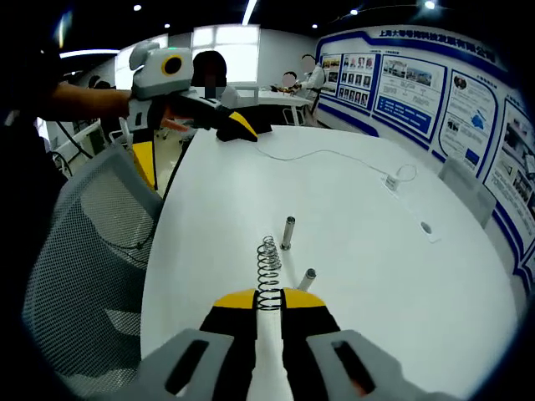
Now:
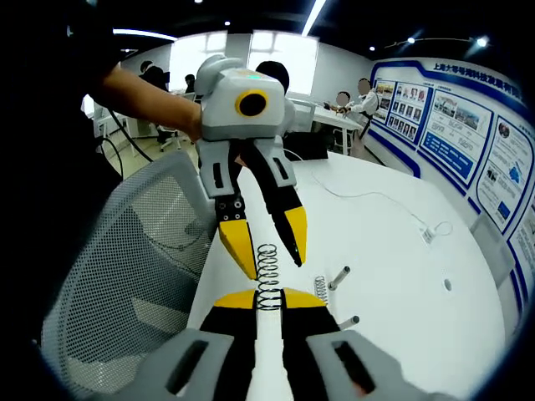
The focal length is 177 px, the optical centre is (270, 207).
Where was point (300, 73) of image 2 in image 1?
[244, 61]
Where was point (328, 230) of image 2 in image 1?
[273, 192]
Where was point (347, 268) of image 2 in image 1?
[291, 218]
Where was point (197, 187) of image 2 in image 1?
[136, 176]
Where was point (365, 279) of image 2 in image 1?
[324, 233]
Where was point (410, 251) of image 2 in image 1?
[374, 200]
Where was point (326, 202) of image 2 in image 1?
[270, 168]
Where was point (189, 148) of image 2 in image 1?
hidden
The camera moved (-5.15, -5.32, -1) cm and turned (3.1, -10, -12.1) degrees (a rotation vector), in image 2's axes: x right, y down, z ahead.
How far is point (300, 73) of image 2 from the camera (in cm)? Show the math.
Match in image 1: (244, 61)
Lens distortion: too large to triangulate
Depth by eye ≈ 336.3 cm
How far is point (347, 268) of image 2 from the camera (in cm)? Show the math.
Match in image 1: (291, 218)
Lens distortion: too large to triangulate
Depth by eye ≈ 23.3 cm
